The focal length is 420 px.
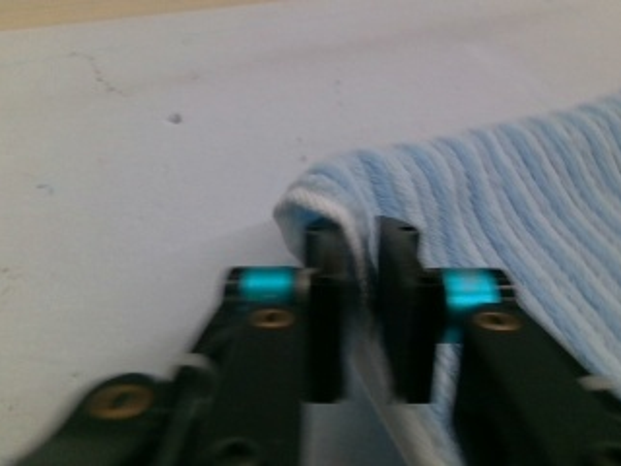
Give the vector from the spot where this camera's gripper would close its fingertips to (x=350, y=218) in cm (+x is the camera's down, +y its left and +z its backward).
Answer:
(-1.2, 0.0, -0.5)

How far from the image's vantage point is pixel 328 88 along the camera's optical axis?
8.45 inches

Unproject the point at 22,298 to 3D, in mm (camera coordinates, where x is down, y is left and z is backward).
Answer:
(19, 86, -126)

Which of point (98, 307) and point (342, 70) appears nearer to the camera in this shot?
point (98, 307)

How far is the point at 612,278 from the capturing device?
0.526 ft

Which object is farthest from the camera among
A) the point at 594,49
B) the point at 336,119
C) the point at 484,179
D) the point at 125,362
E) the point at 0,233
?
the point at 594,49

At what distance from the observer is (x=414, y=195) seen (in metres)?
0.17

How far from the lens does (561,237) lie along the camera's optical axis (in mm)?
168

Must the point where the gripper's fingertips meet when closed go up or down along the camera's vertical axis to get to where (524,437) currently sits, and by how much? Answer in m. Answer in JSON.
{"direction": "down", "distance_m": 0.018}

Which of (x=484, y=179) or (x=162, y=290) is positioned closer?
(x=162, y=290)

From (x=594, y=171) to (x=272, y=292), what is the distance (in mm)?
184

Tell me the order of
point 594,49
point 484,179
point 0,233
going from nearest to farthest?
point 0,233
point 484,179
point 594,49

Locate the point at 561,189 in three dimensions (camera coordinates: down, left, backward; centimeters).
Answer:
(-1.9, -11.1, -18.3)

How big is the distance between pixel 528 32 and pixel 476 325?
0.30 meters

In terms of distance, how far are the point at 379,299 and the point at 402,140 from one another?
11.9cm

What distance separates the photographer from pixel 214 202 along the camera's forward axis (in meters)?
0.16

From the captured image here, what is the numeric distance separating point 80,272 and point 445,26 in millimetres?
263

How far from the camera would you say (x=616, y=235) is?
0.575ft

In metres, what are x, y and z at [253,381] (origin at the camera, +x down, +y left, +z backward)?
(0.020, 0.008, -0.056)

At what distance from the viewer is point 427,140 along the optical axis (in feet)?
0.59

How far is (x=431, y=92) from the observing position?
0.737 ft

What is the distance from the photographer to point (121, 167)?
0.16 metres

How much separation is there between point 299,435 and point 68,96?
19.1cm

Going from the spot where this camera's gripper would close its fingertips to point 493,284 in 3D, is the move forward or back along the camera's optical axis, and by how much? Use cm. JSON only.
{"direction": "back", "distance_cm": 3.2}

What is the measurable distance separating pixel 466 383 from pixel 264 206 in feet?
0.35

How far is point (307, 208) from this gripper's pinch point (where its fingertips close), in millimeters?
23

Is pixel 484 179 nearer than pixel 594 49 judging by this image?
Yes
